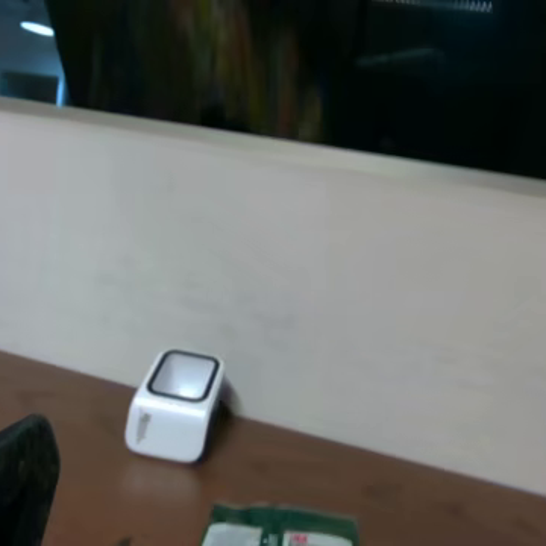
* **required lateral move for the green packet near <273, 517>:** Left
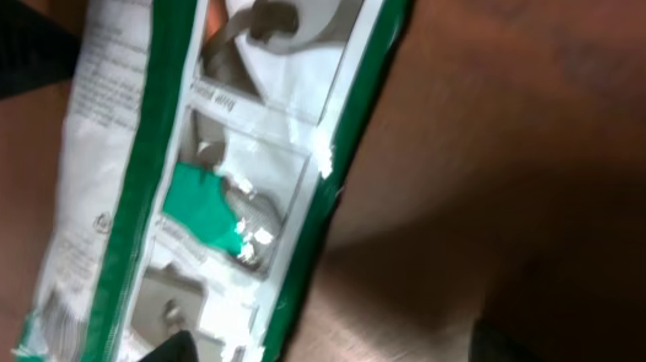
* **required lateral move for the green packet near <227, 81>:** Left
